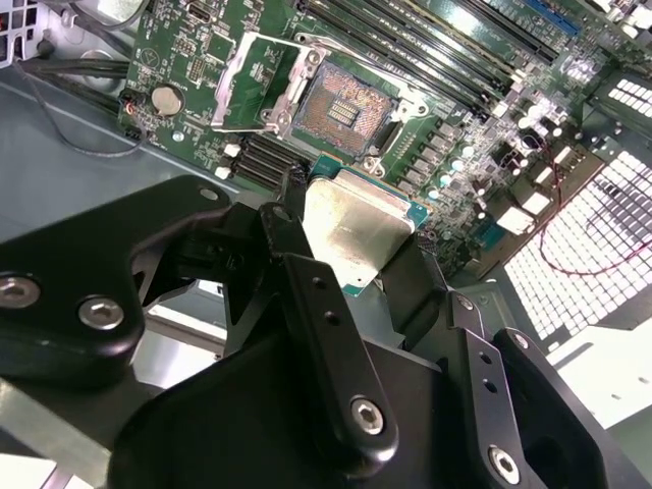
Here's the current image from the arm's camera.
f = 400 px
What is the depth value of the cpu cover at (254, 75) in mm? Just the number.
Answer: 273
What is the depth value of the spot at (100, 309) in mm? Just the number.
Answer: 63
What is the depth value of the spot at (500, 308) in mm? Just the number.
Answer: 287
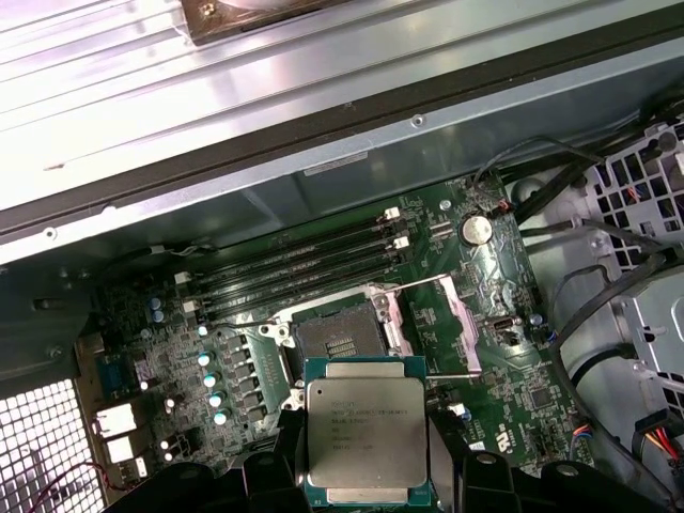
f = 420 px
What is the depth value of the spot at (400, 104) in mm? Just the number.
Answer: 150
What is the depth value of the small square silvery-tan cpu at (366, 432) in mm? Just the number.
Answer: 150
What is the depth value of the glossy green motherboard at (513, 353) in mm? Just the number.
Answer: 290
